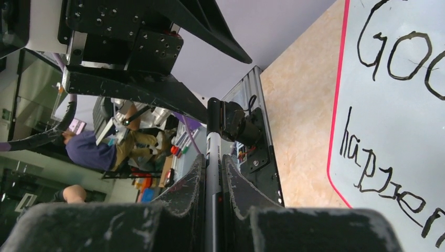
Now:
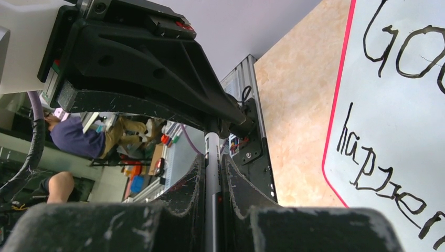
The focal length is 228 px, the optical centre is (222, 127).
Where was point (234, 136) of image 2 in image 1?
[242, 145]
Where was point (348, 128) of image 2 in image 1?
[349, 132]
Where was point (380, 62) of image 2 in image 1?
[373, 66]
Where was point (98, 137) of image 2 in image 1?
[110, 149]
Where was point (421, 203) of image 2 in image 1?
[420, 201]
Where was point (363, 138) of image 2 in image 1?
[363, 141]
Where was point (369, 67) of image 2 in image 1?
[364, 72]
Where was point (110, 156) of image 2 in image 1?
[121, 169]
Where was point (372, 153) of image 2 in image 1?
[372, 155]
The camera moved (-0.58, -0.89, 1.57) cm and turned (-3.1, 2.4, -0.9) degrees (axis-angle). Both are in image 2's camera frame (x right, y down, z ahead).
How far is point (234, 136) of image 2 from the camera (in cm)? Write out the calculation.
Match in image 1: (242, 145)
Lens distortion: small
With the camera's turn undone = (242, 145) rotated by (3.1, -2.4, 0.9) degrees = (232, 133)
Parallax in y = 133 - 136 = -3 px, too small to triangulate
Estimated depth: about 65.7 cm
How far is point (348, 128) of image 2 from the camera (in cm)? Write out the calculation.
Match in image 1: (349, 132)
Lens distortion: small
With the camera's turn undone = (349, 132) rotated by (3.1, -2.4, 0.9) degrees = (337, 122)
Parallax in x = 337 - 348 = -11 px
Pixels from centre = 337 - 222 = 115 px
Depth = (focal length * move right - pixels from centre * move ahead) / parallax = (228 * (-0.58) - 115 * 1.57) / (-11) = (-132.24 - 180.55) / (-11) = -312.79 / (-11) = 28.4 cm
